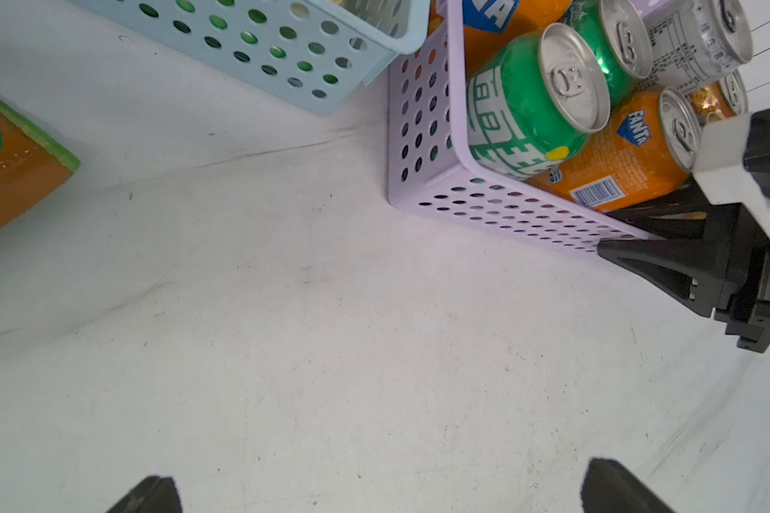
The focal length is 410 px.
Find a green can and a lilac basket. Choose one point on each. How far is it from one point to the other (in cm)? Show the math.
Green can: at (537, 96), depth ≈ 21.3 cm
Lilac basket: at (440, 185), depth ≈ 23.1 cm
Offset in the image plane ≈ 6.1 cm
Depth offset = 23.1 - 21.3 = 1.8 cm
Straight-line distance = sqrt(offset in the image plane^2 + depth offset^2) = sqrt(6.1^2 + 1.8^2) = 6.4 cm
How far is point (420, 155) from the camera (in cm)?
24.2
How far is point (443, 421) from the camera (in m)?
0.263
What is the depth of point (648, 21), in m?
0.286
